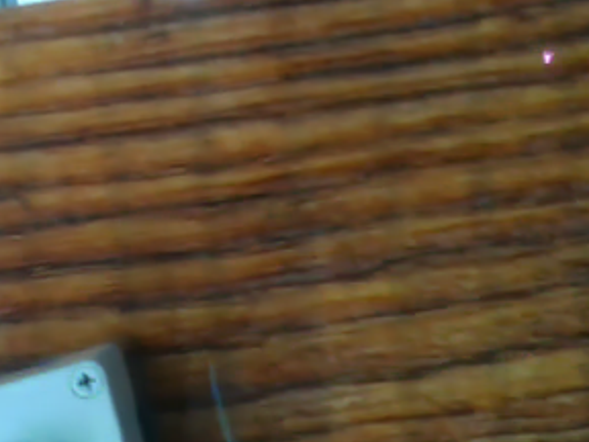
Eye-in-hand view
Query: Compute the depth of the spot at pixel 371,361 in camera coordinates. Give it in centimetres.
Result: It's roughly 39.4cm from the lens.
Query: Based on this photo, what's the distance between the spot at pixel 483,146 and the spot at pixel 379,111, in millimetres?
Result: Roughly 46mm in a straight line.
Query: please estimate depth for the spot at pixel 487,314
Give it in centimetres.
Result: Roughly 39.4cm.
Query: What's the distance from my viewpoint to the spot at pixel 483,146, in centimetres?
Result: Depth: 39.3cm.
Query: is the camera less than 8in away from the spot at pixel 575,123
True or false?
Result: False.
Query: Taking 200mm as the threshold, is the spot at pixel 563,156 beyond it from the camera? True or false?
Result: True.
